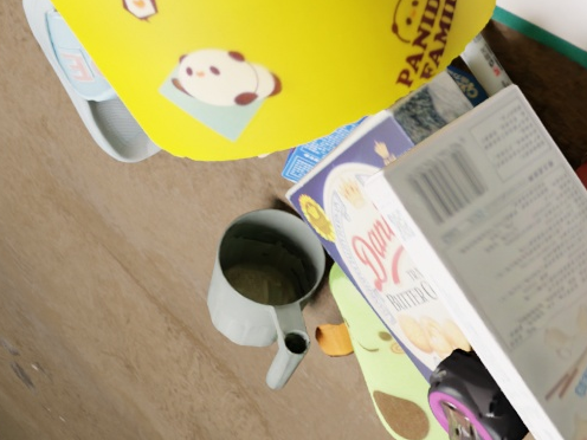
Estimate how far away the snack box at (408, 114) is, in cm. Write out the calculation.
Edge pixels: (287, 182), (476, 80)
True span ≈ 13.1 cm
Span in pixels = sqrt((476 - 287)^2 + (182 - 80)^2) = 215 px
Focal length ≈ 1090 px
Depth = focal length * true span / span in pixels = 1090 * 13.1 / 215 = 66.4 cm
